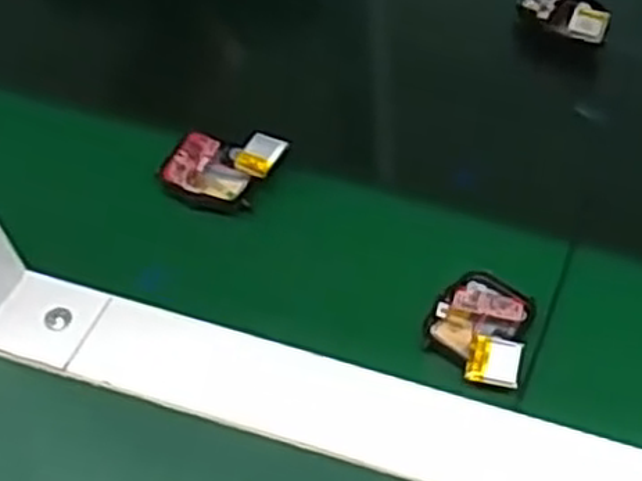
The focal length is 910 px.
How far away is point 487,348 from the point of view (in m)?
0.365

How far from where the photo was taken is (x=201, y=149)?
45.3cm

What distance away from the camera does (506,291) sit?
391 mm

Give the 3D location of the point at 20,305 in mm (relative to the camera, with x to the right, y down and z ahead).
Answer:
(-123, 29, 410)

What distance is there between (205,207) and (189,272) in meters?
0.044

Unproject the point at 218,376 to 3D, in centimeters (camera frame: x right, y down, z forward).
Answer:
(-4.3, 6.0, 40.5)

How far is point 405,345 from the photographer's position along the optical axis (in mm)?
385

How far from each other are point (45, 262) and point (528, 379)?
0.218 m

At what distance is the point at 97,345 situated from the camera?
39.8 cm

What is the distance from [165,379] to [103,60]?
2.974 feet

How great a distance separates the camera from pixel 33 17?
3.895 feet

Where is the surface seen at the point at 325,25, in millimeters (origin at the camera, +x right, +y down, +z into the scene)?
(8, -182, 811)

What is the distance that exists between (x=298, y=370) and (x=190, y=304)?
0.063m

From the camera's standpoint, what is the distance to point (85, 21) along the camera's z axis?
47.96 inches

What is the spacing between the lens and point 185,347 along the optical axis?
0.409 m

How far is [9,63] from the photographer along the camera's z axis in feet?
3.857

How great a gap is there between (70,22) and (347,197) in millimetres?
847

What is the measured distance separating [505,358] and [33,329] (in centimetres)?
19.5
